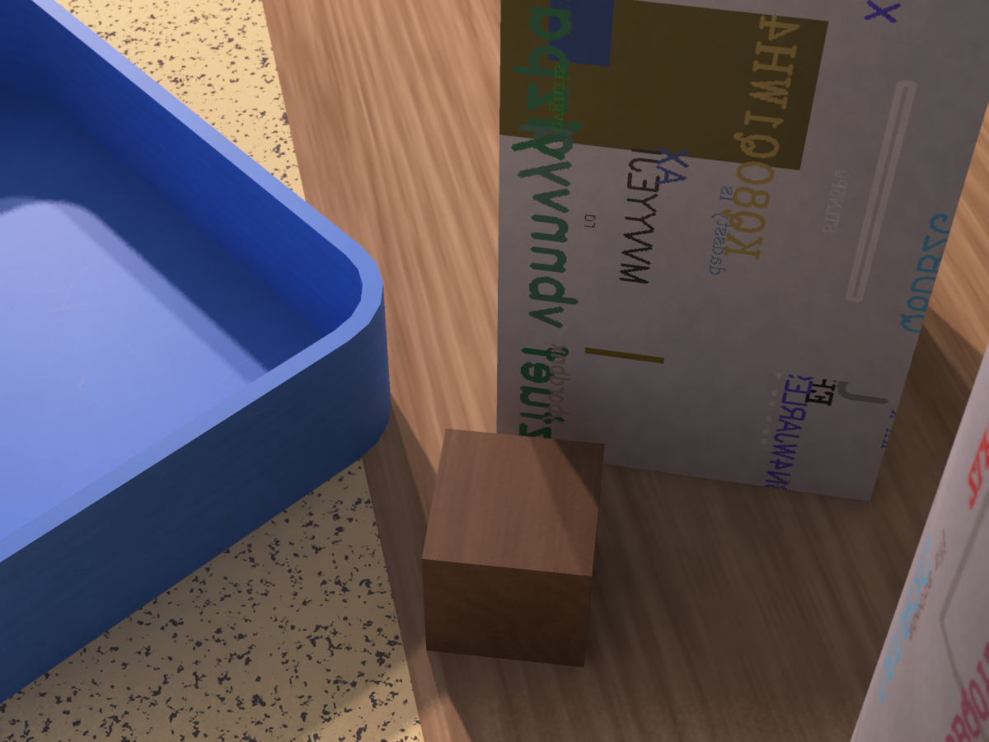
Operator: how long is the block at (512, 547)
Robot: ~40 millimeters
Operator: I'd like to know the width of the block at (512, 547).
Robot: ~29 millimeters
